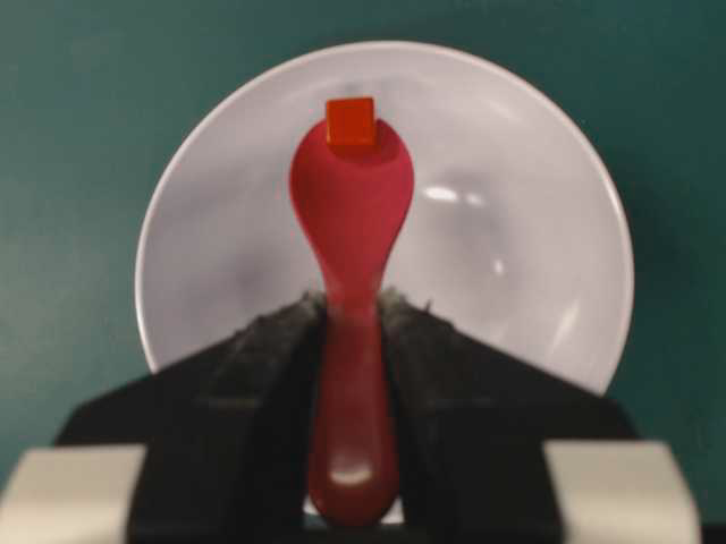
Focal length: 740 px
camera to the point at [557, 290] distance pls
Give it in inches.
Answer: 10 in
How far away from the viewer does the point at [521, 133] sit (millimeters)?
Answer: 257 mm
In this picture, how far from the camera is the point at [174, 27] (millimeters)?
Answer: 339 mm
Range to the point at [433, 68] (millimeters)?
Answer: 257 mm
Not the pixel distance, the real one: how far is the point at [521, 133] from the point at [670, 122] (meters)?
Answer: 0.09 m
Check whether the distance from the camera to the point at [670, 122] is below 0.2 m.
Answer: no
